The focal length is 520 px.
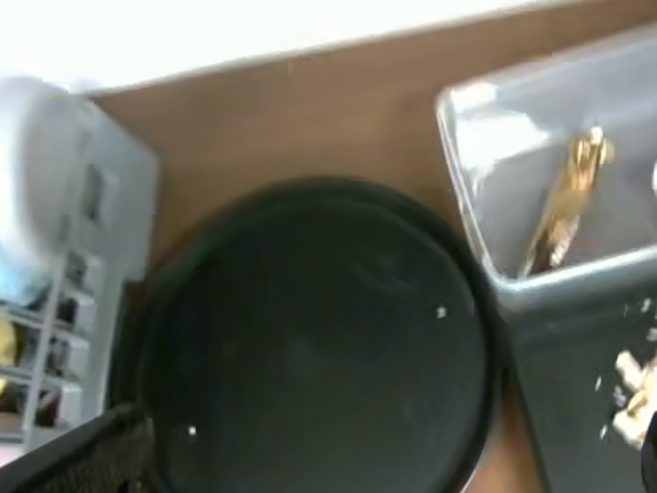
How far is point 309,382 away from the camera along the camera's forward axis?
1.545 ft

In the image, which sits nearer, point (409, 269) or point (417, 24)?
point (409, 269)

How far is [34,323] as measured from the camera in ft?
1.734

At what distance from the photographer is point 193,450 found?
47.9cm

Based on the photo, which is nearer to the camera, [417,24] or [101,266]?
[101,266]

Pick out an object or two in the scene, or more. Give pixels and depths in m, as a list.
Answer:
- crinkled gold-brown wrapper [567, 199]: 0.439 m
- shallow black rectangular tray [575, 454]: 0.383 m

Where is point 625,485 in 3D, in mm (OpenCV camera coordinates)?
(226, 182, 364)

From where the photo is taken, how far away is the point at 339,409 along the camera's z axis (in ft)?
1.485

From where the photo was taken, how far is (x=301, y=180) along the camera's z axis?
21.08 inches

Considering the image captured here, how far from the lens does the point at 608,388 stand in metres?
0.393

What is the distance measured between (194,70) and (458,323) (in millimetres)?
472

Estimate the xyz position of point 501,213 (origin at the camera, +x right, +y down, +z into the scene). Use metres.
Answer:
(0.167, -0.031, 0.477)

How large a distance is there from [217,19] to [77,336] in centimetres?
37.5

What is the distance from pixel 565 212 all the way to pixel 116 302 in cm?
43.1

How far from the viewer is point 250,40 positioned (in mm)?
638

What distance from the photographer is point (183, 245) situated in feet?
1.808

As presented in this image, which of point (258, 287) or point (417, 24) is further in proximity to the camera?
point (417, 24)

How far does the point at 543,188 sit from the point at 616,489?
0.265m
